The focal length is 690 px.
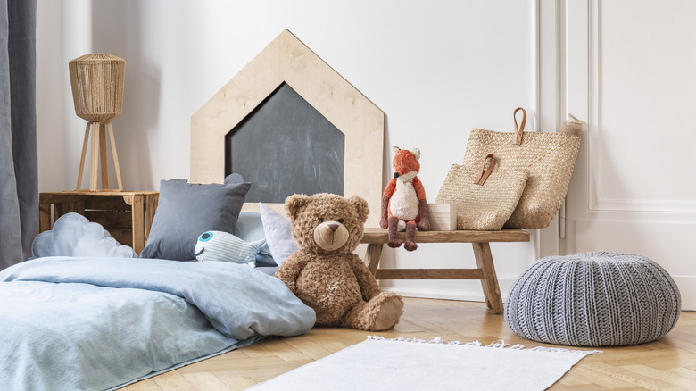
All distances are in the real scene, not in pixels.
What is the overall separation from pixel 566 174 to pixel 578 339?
0.92 metres

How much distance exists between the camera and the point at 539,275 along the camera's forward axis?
6.96 feet

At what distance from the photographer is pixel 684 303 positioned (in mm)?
2773

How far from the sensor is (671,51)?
109 inches

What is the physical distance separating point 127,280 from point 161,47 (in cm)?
191

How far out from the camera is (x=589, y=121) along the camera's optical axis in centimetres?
288

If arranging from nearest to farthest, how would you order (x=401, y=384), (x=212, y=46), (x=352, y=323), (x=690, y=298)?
1. (x=401, y=384)
2. (x=352, y=323)
3. (x=690, y=298)
4. (x=212, y=46)

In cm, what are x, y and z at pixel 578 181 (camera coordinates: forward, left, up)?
(290, -98, 6)

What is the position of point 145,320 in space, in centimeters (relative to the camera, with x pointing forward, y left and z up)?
(188, 56, -34)

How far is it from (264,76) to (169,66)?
1.96 ft

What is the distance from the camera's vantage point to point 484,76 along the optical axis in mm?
3020

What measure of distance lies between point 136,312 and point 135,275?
282 millimetres

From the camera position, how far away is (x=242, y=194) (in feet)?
9.97

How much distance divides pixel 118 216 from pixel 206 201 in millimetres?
874

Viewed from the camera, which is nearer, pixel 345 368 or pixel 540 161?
pixel 345 368

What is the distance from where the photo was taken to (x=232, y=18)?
3.53 metres

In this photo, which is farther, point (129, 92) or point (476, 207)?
point (129, 92)

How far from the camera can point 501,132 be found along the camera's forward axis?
116 inches

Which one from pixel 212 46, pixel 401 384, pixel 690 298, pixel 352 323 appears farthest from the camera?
pixel 212 46

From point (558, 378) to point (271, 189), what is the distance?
2.00 meters

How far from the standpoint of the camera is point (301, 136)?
335cm

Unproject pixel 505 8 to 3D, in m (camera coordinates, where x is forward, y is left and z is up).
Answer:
(2.98, -0.69, 0.81)
